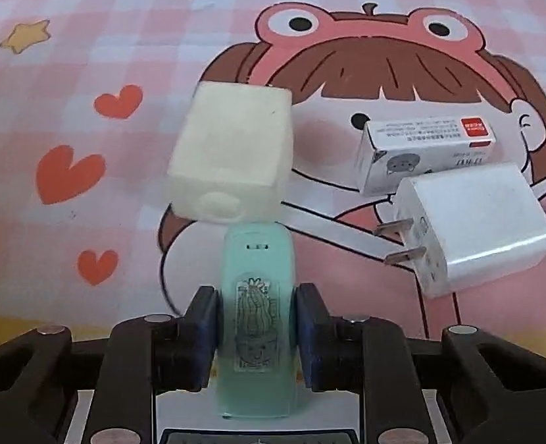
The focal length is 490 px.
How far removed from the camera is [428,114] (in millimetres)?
232

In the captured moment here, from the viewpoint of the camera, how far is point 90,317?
0.560 ft

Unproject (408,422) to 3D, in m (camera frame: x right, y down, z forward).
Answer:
(0.020, 0.030, 0.067)

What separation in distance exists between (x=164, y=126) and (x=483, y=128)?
142mm

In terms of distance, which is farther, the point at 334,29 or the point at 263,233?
the point at 334,29

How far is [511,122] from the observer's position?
0.232 m

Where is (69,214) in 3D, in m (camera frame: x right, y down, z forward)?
(-0.085, -0.002, 0.195)

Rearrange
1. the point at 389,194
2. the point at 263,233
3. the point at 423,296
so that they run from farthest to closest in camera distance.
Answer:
the point at 389,194 > the point at 423,296 > the point at 263,233

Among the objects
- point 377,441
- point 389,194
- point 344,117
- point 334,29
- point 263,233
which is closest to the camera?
point 377,441

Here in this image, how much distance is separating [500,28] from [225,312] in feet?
0.865

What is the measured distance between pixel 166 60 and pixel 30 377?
0.209 m

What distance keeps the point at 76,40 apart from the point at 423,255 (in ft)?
0.743

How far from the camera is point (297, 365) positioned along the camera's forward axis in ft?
0.434

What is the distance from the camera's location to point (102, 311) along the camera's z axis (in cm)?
17.3

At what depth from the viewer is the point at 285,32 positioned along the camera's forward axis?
26.5 centimetres

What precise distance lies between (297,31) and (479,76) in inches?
4.23

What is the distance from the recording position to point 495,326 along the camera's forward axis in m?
0.172

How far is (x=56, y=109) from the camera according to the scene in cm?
22.9

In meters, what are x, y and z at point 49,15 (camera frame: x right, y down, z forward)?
(-0.147, -0.132, 0.276)

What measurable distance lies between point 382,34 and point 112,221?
0.610ft

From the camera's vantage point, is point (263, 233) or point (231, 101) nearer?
point (263, 233)

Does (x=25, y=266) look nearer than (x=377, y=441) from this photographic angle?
No

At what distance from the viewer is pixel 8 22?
27.4cm
